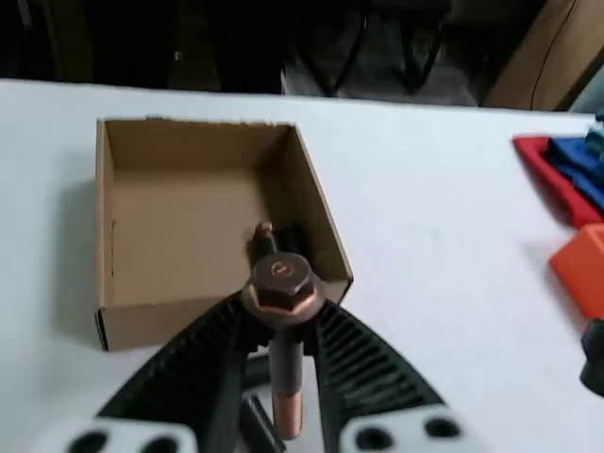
> If you measured from the camera, would the spot at pixel column 67, row 75 or the spot at pixel column 268, row 274 be closer?
The spot at pixel column 268, row 274
> Please identify which of the spot at pixel column 322, row 135 and the bolt at column 281, row 284 is nearest the camera.
The bolt at column 281, row 284
> How much distance lies between the bolt at column 281, row 284 and the spot at pixel column 268, row 274, point to point?
About 0.2 in
> What's the distance from my viewpoint to the spot at pixel column 292, row 349?
About 4.8 in
> For this image, determine the depth of the spot at pixel column 143, row 353.
About 10.9 in
